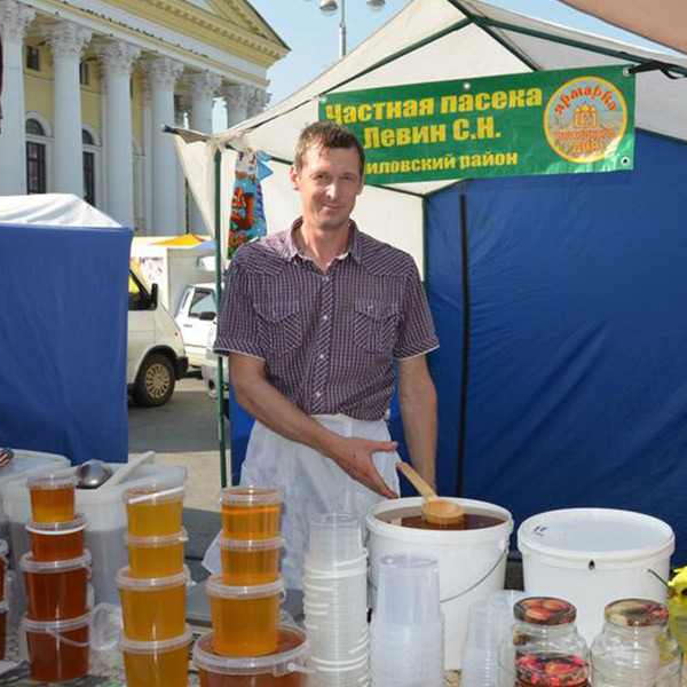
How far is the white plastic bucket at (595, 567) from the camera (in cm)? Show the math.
Opposite edges: (517, 546), (675, 546)
True span ≈ 34.7 cm
Apparent span = 675 − 517 = 158 px
Focal length ≈ 870 px
Distance from the camera = focal length × true span / apparent span = 870 × 34.7 / 158 = 191.1 cm
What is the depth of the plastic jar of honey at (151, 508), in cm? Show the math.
Opposite edges: (125, 508), (183, 508)
True span ≈ 11.7 cm
Apparent span = 183 − 125 = 58 px
Distance from the camera = focal length × true span / apparent span = 870 × 11.7 / 58 = 175.5 cm
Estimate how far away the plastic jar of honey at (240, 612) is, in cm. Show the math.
Opposite edges: (245, 585), (245, 657)
True span ≈ 13.1 cm
Apparent span = 657 − 585 = 72 px
Distance from the camera = focal length × true span / apparent span = 870 × 13.1 / 72 = 158.3 cm
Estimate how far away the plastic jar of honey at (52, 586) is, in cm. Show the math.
Opposite edges: (87, 550), (27, 618)
True span ≈ 19.5 cm
Apparent span = √((87 − 27)² + (618 − 550)²) = 91 px
Distance from the camera = focal length × true span / apparent span = 870 × 19.5 / 91 = 186.4 cm
